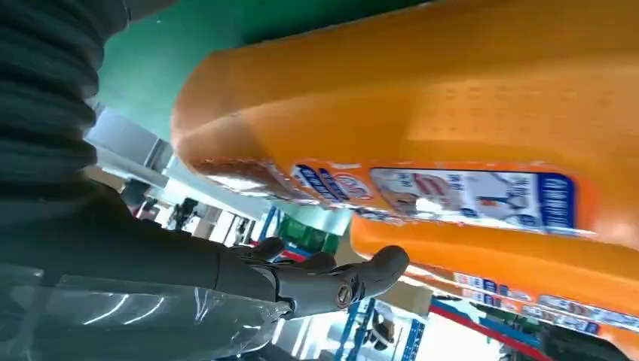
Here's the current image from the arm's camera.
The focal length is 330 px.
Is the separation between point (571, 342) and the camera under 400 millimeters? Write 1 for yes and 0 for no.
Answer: 0
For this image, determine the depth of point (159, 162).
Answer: around 127.2 centimeters
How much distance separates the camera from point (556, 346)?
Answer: around 65.3 centimeters
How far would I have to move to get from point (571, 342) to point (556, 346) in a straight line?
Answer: around 6.4 centimeters
